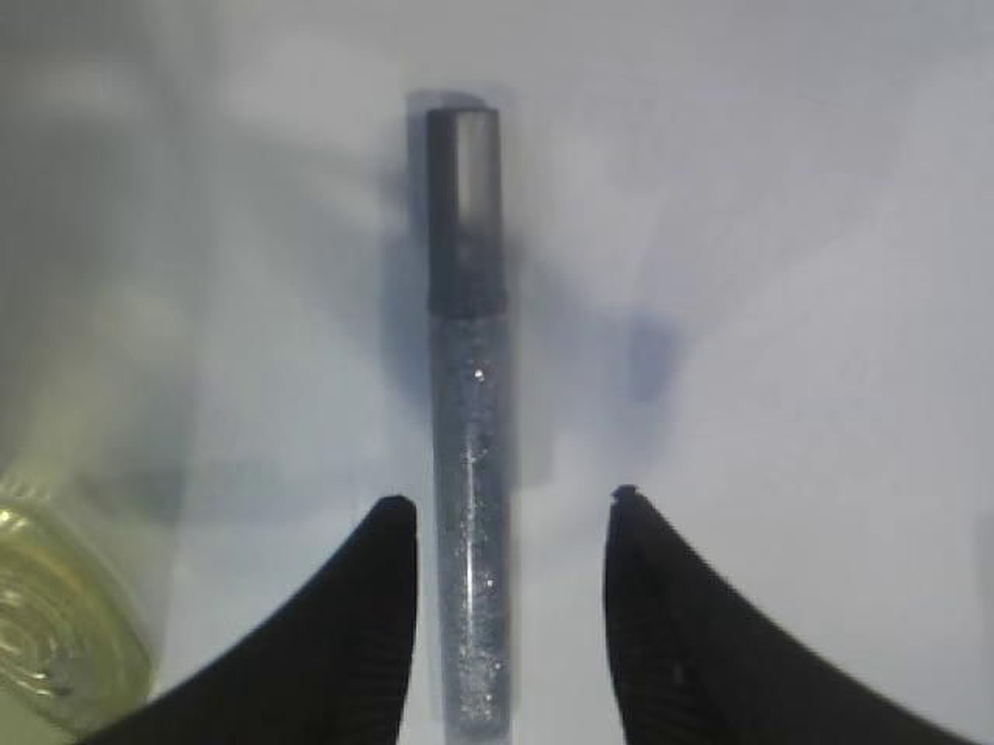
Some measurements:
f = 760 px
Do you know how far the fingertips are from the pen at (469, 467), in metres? Approx. 0.019 m
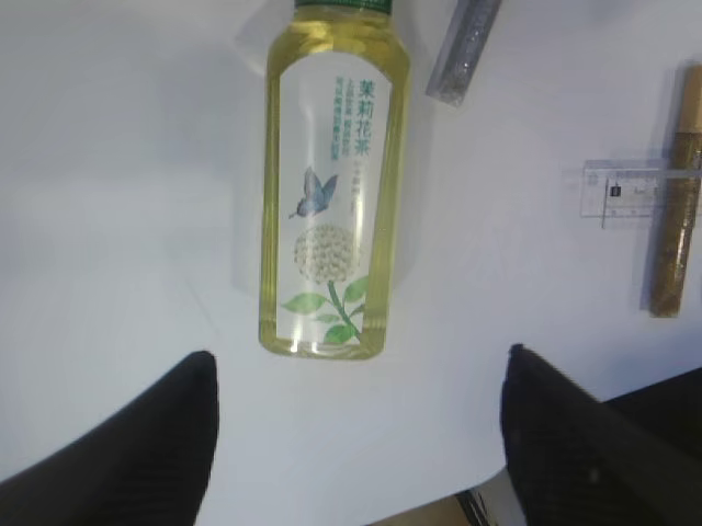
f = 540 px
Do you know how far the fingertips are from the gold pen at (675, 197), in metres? Approx. 0.232 m
